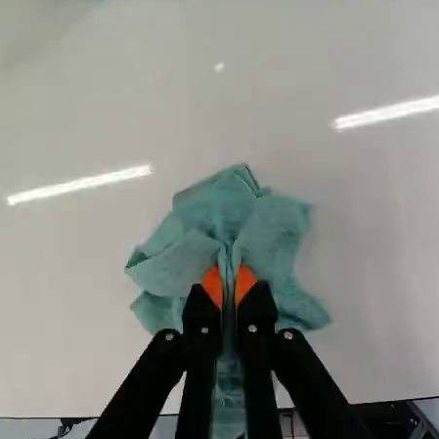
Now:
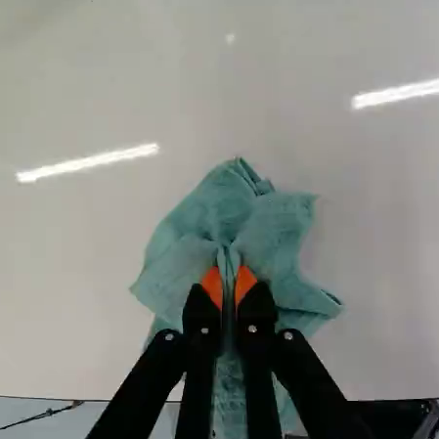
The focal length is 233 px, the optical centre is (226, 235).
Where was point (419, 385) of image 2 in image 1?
[376, 387]
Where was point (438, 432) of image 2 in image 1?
out of view
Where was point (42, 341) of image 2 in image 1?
[18, 358]
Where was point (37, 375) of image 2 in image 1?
[12, 393]
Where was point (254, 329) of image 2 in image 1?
on the gripper
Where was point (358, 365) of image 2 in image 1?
hidden
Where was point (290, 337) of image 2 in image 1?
on the gripper
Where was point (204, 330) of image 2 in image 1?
on the gripper
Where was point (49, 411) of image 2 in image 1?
out of view
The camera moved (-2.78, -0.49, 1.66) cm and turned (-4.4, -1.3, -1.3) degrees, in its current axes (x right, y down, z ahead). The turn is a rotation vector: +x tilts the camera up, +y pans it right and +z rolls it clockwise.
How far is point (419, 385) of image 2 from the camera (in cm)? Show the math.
Match in image 1: (376, 387)
Lens distortion: too large to triangulate
Depth ≈ 18.0 cm
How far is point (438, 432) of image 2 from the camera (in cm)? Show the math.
Match in image 1: out of view, so can't triangulate
Depth ≈ 44.1 cm
